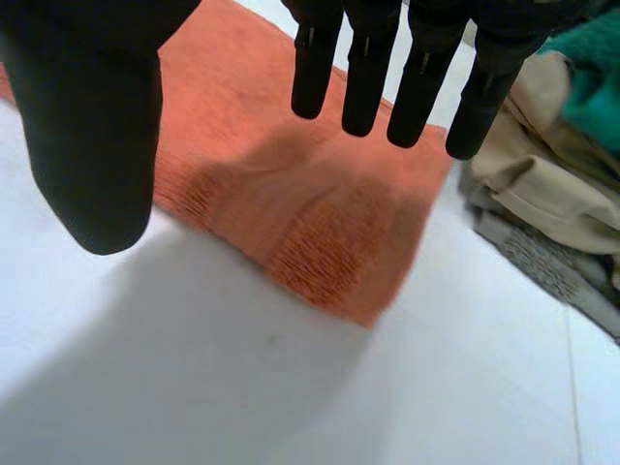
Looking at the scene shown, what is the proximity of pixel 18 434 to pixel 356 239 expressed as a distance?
140mm

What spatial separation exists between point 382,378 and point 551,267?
0.467 feet

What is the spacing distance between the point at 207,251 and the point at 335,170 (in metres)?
0.094

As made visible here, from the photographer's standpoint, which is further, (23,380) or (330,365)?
(330,365)

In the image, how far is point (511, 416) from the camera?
0.157 m

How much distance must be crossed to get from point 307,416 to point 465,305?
4.13 inches

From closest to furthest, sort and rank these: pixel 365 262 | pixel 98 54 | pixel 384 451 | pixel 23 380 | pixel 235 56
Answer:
pixel 98 54 < pixel 23 380 < pixel 384 451 < pixel 365 262 < pixel 235 56

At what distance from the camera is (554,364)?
187 millimetres

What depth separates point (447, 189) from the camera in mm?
254

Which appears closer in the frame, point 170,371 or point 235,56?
point 170,371

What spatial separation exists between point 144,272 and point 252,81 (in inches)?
6.38

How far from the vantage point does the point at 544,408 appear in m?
0.167

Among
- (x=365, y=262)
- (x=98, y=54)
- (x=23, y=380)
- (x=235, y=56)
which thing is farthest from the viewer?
(x=235, y=56)

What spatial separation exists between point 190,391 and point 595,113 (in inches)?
8.02

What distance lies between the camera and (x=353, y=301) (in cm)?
16.3

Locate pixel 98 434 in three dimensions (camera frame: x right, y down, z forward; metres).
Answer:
(-0.056, 0.055, 0.101)

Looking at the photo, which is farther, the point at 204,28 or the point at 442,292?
the point at 204,28

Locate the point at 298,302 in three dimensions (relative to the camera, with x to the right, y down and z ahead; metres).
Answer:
(-0.003, 0.030, 0.154)

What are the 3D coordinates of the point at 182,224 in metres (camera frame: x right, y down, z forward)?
(-0.051, -0.002, 0.156)

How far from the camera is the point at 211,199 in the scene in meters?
0.168

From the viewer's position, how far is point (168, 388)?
0.115 meters

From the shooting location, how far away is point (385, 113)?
293 mm

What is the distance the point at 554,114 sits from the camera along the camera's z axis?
200 mm
